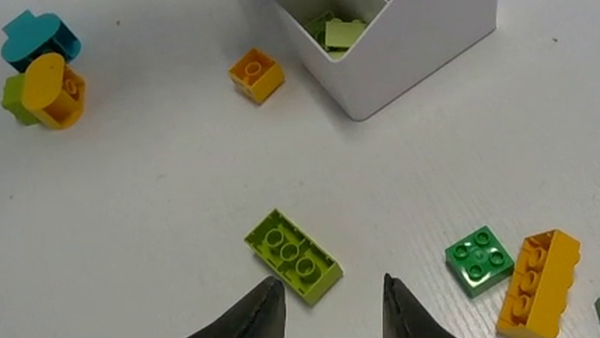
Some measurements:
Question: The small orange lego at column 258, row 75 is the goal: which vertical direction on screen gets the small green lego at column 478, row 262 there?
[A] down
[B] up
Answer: B

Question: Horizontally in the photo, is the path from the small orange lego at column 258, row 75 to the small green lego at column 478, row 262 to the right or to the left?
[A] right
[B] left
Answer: A

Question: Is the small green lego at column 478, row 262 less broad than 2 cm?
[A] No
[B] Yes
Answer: A

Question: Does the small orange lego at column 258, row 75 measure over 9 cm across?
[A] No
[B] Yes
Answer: A

